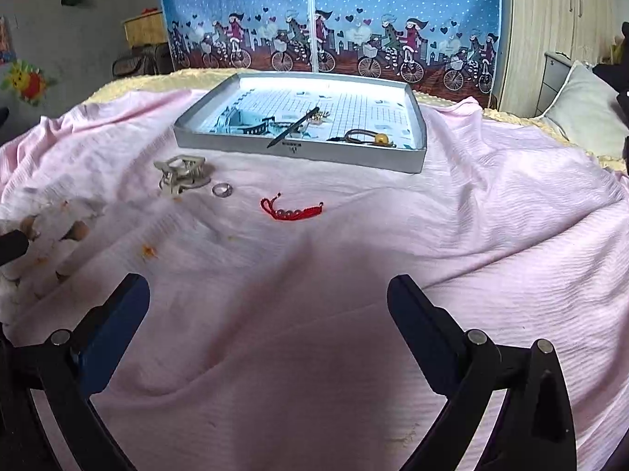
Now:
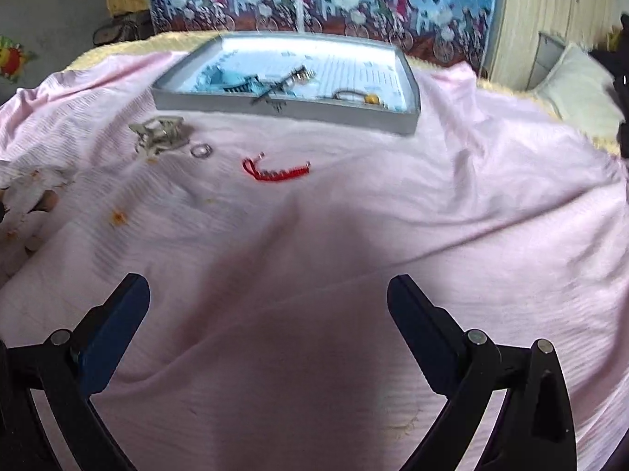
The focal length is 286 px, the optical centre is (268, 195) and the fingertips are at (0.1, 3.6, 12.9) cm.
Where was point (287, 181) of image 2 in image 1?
[301, 220]
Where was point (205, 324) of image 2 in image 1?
[225, 348]
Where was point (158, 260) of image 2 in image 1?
[185, 290]
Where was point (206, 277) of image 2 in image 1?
[228, 306]
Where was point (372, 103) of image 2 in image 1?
[382, 143]
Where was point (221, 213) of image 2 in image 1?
[241, 249]
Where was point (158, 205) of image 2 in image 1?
[184, 241]
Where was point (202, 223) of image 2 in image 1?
[224, 258]
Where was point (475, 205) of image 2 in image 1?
[477, 237]
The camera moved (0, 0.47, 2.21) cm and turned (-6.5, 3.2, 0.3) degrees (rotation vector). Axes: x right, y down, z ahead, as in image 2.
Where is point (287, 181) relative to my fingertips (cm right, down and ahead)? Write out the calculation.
Match in image 1: (301, 220)
Lens distortion: small
With the camera's turn undone = (301, 220) rotated by (6.5, -3.2, -0.3) degrees = (285, 187)
Disparity in y = 187 - 181 = 6 px, too small to triangulate
Depth ~ 24.2 cm
Right of the camera = (x - centre x) * depth / focal length = (287 - 268) * 24.2 / 286 = 1.6 cm
Down from the camera = (y - centre y) * depth / focal length = (181 - 195) * 24.2 / 286 = -1.2 cm
From the fingertips = (right, down, depth) - fingertips = (1.6, -1.2, 24.2) - (0.1, 3.6, 12.9) = (1.5, -4.8, 11.3) cm
Between the fingers? no
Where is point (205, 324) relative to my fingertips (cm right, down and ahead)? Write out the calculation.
Match in image 1: (225, 348)
Lens distortion: too large to triangulate
Depth ~ 14.3 cm
Right of the camera ~ -3.5 cm
Down from the camera ~ 7.2 cm
From the fingertips = (right, down, depth) - fingertips = (-3.5, 7.2, 14.3) - (0.1, 3.6, 12.9) = (-3.6, 3.6, 1.4) cm
Between the fingers? no
